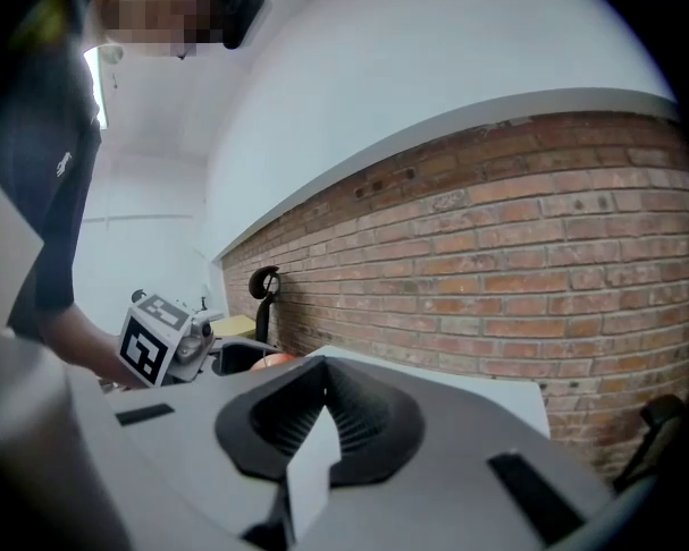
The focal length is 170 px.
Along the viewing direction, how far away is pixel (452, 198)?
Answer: approximately 396 mm
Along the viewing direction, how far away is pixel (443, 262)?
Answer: approximately 435 mm
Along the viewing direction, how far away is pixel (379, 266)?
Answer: approximately 562 mm
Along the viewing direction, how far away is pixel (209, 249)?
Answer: approximately 1827 mm
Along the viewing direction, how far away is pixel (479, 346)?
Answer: approximately 382 mm
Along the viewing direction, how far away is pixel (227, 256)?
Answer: approximately 1747 mm
